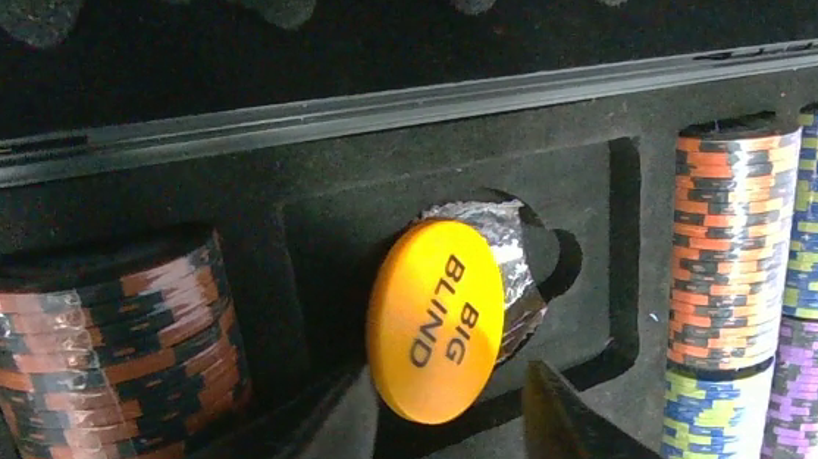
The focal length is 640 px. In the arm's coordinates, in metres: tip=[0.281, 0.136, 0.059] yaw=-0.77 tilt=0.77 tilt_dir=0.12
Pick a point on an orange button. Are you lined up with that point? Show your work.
Orange button: pixel (435, 313)
Spot straight below the gripper: (448, 368)
Gap right in the image ≈ -0.003 m
Gap up in the image ≈ 0.014 m
Image right, in the arm's axes = (cos(yaw), sin(yaw)) = (cos(-0.77), sin(-0.77)) = (0.718, -0.696)
Image up, in the arm's axes = (-sin(yaw), cos(yaw)) = (0.696, 0.718)
Move = gap right × image right + gap up × image up = -0.003 × (0.718, -0.696) + 0.014 × (0.696, 0.718) = (0.008, 0.012) m
Goal = tip + move = (0.281, 0.136) + (0.008, 0.012) = (0.289, 0.148) m
Length of the move = √(0.008² + 0.012²) = 0.014 m
Lined up (within 0.02 m)? 0.014 < 0.02, so yes
